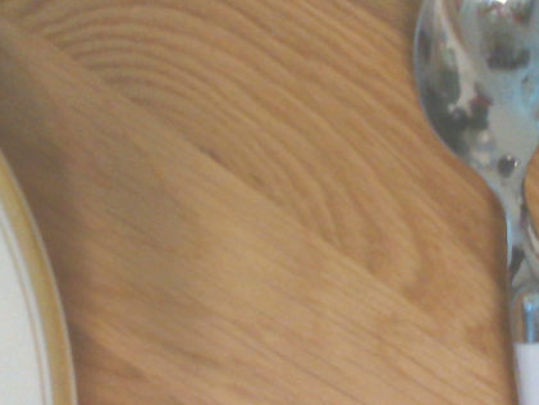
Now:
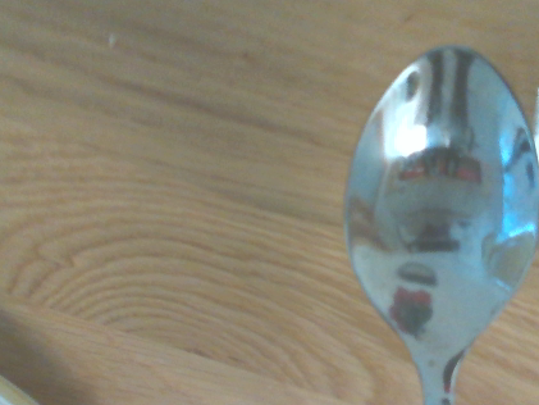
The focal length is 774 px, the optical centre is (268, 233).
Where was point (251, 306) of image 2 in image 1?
[298, 120]
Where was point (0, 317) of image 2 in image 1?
out of view
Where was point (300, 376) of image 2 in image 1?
[331, 227]
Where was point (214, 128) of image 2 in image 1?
out of view
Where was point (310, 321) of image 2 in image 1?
[366, 162]
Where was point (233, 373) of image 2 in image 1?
[248, 197]
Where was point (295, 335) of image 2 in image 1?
[341, 173]
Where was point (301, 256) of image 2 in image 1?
[381, 77]
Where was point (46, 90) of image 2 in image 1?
out of view
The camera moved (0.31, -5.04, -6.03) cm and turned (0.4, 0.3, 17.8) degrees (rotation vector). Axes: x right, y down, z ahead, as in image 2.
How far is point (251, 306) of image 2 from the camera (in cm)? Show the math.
In image 1: (298, 120)
Lens distortion: small
Corrected for the turn = (298, 120) rotated by (-0.4, -0.3, -17.8) degrees = (259, 122)
Shift in y = 122 − 306 = -184 px
Pixels from centre = 122 − 233 = -111 px
Depth = (focal length × move down − pixels from centre × move ahead) / shift = (774 × (-5.04) − (-111) × (-6.03)) / (-184) = (-3900.96 − 669.33) / (-184) = -4570.29 / (-184) = 24.8 cm
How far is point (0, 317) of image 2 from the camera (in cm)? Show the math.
In image 1: out of view, so can't triangulate
Estimated depth ≈ 24.8 cm
